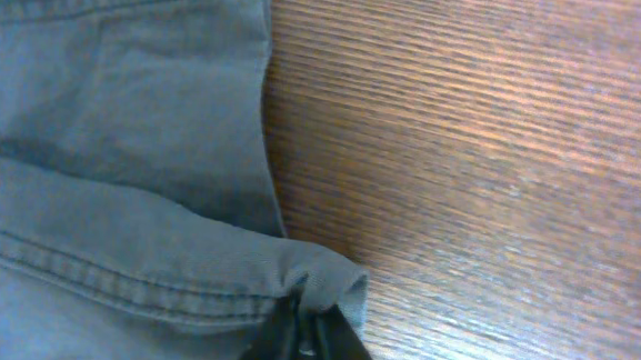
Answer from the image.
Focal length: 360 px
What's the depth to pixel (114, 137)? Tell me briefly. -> The range from the camera to pixel (114, 137) is 12.6 cm.
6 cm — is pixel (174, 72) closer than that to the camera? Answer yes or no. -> No
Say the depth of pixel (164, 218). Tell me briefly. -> Pixel (164, 218) sits 12.2 cm from the camera.
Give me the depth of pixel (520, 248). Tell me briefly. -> From where the picture was taken, pixel (520, 248) is about 11.3 cm away.
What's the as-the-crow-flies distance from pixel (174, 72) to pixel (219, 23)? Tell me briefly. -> Measured in 3D, the distance from pixel (174, 72) to pixel (219, 23) is 2.3 cm.
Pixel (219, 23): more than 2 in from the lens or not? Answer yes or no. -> Yes
